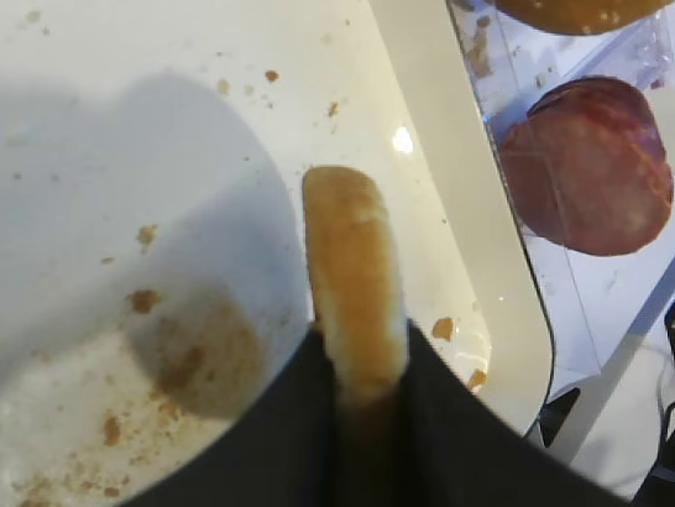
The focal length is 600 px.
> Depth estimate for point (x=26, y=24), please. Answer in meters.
About 0.134m.
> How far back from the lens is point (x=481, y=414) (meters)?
About 0.081m.
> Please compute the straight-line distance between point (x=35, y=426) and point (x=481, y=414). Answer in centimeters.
About 11.1cm.
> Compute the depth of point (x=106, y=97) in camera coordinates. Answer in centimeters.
About 14.6cm.
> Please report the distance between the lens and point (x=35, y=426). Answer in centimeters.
About 14.5cm.
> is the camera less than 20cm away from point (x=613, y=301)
No.
